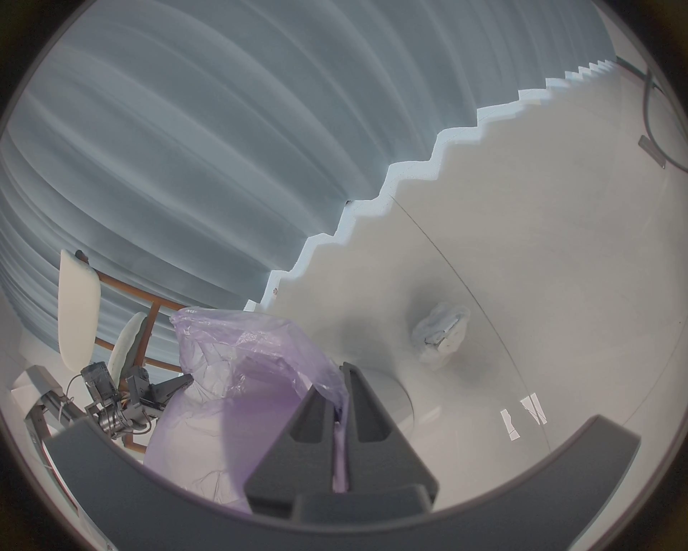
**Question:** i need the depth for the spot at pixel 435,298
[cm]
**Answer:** 34.1 centimeters

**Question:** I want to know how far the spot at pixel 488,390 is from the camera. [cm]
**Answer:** 22.2 centimeters

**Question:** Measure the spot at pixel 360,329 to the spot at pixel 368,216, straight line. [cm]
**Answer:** 32.5 centimeters

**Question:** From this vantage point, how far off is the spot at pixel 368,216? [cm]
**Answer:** 53.8 centimeters

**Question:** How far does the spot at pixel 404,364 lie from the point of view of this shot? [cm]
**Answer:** 32.6 centimeters

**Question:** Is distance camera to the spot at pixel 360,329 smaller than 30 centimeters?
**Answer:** no

